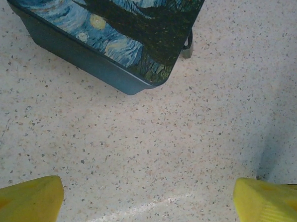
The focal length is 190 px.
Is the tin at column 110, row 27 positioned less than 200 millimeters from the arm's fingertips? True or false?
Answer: True
